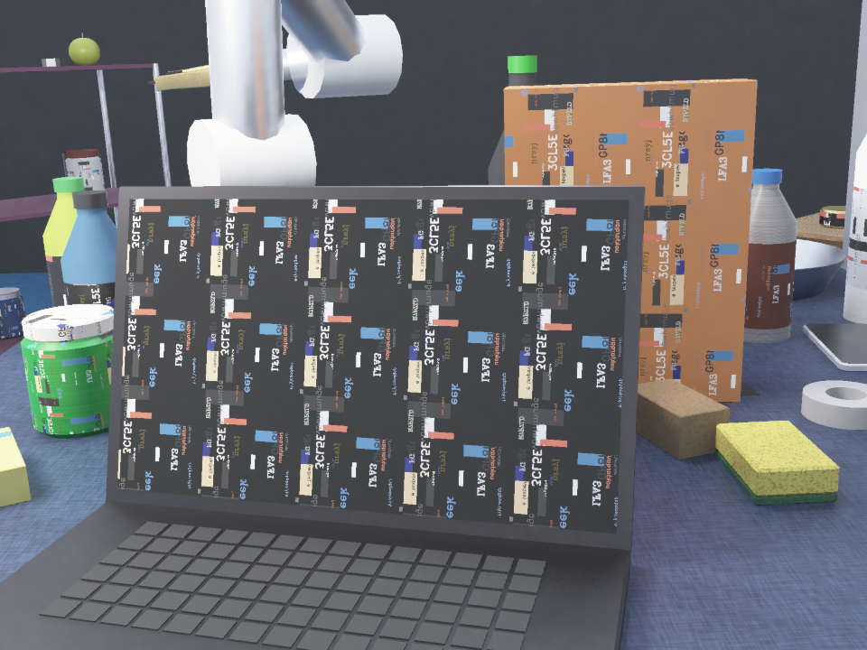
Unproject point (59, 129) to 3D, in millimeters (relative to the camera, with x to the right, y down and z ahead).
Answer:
(-1738, -908, 4420)

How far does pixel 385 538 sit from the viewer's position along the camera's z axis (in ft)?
1.949

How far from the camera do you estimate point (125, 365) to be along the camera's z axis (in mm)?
658

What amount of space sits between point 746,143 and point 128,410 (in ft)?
1.718

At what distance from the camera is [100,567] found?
0.569m

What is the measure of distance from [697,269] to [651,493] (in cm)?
22.8

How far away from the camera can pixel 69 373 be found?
0.789 metres

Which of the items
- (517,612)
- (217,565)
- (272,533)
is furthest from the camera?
(272,533)

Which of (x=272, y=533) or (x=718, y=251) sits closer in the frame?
(x=272, y=533)

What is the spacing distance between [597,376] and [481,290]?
0.089 meters

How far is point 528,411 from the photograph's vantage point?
1.923ft

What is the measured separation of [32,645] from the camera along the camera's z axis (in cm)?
49.6

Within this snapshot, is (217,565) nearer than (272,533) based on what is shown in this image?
Yes

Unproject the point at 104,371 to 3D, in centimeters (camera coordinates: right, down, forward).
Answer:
(-27.8, 3.9, 80.5)

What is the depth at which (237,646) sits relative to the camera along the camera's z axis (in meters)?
0.488

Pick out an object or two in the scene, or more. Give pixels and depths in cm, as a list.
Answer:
- laptop (358,425): 61.4 cm
- box (678,418): 71.5 cm

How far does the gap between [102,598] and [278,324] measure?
0.653ft

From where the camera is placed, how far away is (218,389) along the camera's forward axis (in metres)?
0.640
